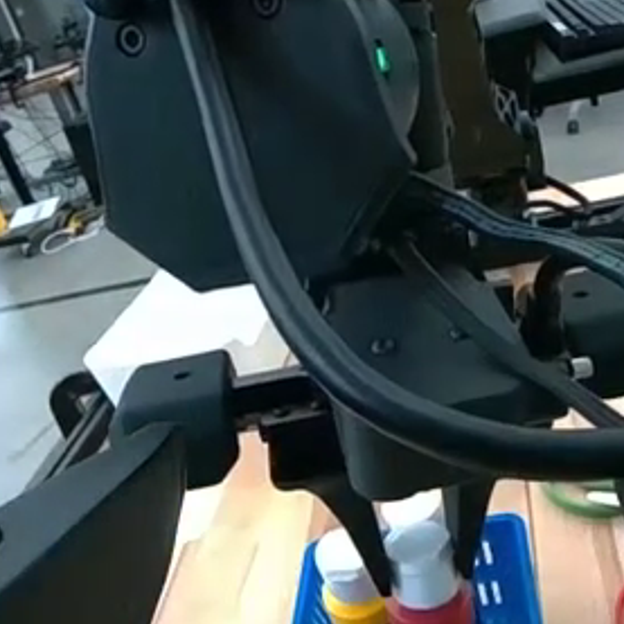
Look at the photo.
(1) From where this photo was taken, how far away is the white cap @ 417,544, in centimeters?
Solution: 27.8 cm.
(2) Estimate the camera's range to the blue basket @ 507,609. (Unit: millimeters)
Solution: 360 mm.
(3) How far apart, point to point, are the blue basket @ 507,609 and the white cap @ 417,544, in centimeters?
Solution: 11.3 cm.
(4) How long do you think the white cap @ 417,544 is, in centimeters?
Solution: 3.1 cm.
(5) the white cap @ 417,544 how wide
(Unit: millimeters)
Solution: 22 mm.
